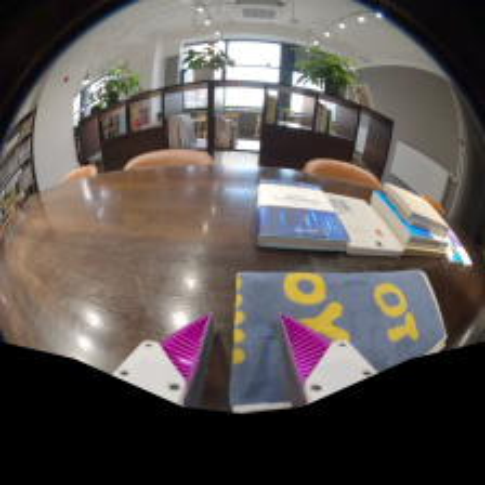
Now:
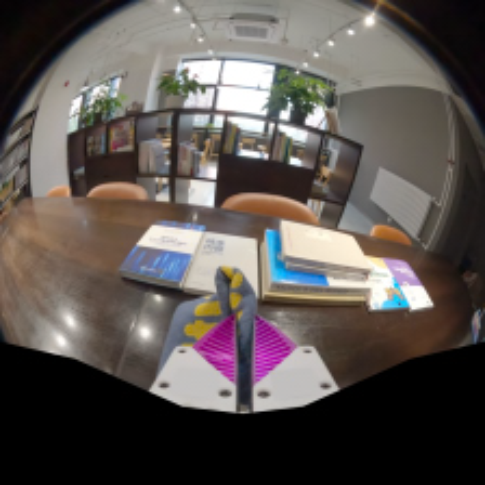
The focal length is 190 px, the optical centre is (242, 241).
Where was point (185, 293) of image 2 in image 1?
[348, 255]
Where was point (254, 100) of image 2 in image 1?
[264, 78]
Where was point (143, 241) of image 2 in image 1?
[267, 200]
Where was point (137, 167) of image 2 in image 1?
[167, 143]
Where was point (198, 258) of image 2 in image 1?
[338, 217]
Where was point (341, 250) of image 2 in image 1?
[430, 210]
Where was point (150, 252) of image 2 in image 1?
[289, 211]
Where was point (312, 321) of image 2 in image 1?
[430, 270]
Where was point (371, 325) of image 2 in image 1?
[452, 273]
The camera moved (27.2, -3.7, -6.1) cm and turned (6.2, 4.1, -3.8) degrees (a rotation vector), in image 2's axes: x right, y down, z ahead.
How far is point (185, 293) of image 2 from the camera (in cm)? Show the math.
In image 1: (348, 255)
Lens distortion: too large to triangulate
Depth: about 35.9 cm
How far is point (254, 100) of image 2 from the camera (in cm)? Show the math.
In image 1: (264, 78)
Lens distortion: too large to triangulate
Depth: about 431.3 cm
